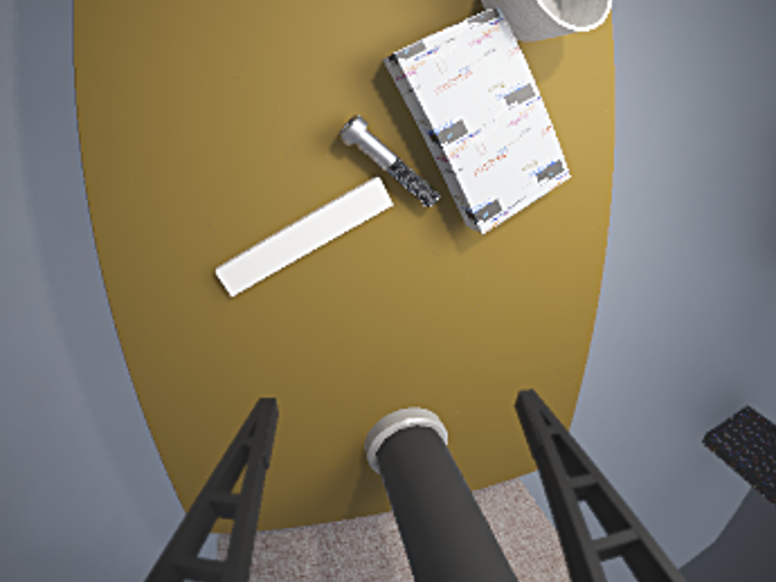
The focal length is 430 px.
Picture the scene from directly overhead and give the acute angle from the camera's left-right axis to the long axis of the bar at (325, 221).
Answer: 26 degrees.
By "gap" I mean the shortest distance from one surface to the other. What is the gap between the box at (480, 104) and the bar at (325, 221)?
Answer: 51 millimeters.
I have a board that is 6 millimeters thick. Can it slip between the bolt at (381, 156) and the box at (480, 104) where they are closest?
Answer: Yes.
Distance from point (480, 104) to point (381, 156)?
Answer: 89 millimeters.
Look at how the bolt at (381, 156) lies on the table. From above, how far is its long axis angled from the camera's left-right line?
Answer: 42 degrees.
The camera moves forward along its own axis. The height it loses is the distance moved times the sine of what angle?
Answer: 63 degrees.
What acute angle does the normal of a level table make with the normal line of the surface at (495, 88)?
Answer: 0 degrees.
